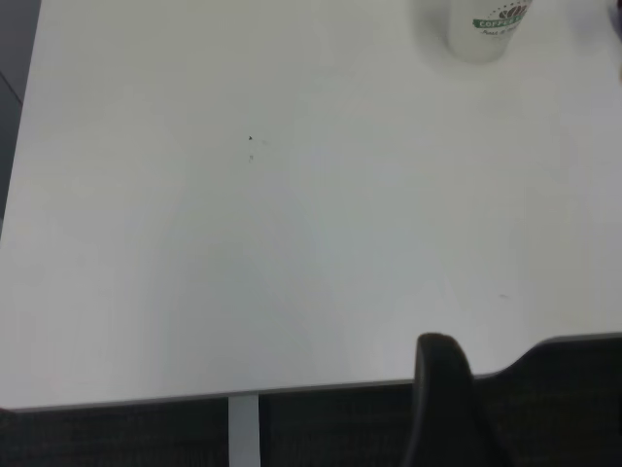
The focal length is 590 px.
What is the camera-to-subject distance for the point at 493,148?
1.819 feet

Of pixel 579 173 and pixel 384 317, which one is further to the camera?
pixel 579 173

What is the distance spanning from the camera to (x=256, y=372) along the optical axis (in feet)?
1.54

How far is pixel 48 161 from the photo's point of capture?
0.56 meters

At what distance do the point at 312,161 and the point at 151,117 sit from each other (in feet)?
0.53

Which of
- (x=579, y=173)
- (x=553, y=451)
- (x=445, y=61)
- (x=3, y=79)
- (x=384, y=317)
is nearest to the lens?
(x=384, y=317)

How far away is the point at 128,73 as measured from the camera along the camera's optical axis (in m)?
0.60

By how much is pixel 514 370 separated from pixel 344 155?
0.94m

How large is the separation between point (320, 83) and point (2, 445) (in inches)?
46.21

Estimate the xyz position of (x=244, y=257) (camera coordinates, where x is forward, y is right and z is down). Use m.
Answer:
(0.512, -0.063, 0.014)

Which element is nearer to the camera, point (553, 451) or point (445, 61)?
point (445, 61)

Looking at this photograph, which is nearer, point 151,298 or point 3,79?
point 151,298

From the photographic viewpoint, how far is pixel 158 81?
1.943 ft

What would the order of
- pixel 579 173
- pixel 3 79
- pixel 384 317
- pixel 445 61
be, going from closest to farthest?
1. pixel 384 317
2. pixel 579 173
3. pixel 445 61
4. pixel 3 79

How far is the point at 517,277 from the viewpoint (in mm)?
500

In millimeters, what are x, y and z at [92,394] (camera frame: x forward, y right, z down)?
(465, -174, 119)

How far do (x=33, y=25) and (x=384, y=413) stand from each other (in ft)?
3.27

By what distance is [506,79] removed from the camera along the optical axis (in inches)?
23.11

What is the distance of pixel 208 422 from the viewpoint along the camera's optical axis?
1328 mm

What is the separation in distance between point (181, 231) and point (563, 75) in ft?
1.30

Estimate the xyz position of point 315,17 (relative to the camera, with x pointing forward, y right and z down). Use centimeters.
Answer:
(62.5, -0.2, -23.3)

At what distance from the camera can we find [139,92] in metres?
0.59

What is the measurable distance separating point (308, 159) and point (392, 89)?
113 mm
